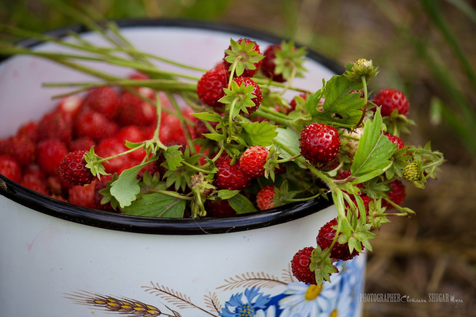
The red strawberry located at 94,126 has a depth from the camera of 22 centimeters.
